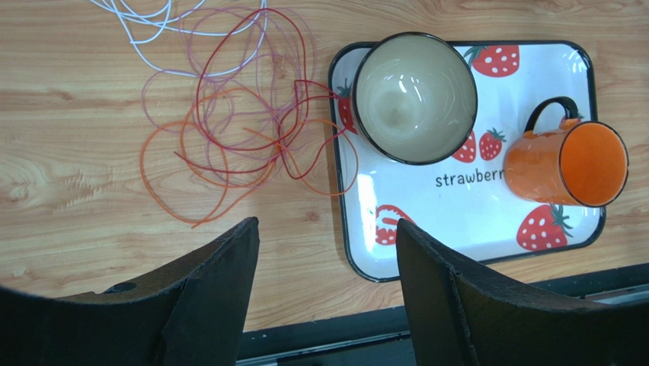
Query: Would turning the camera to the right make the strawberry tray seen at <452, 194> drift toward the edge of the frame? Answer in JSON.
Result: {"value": "no"}
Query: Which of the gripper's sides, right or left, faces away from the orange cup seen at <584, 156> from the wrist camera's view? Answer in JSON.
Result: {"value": "left"}
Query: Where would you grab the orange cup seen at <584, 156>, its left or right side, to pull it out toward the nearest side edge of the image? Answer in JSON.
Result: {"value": "right"}
